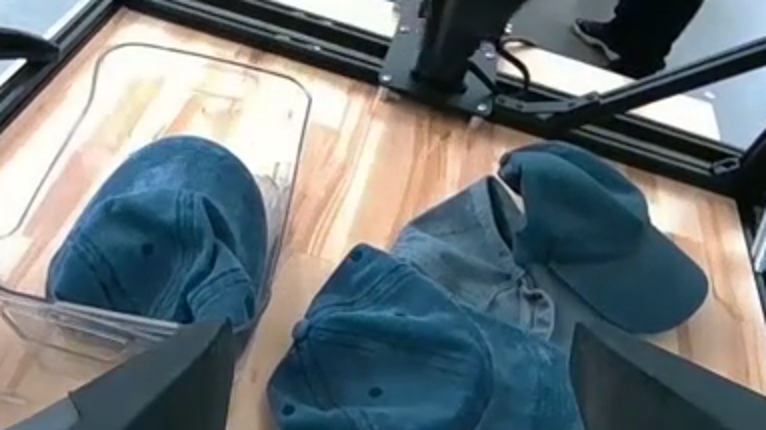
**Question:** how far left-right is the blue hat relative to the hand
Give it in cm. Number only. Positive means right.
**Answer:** -14.8

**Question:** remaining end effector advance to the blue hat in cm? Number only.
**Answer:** 32.0

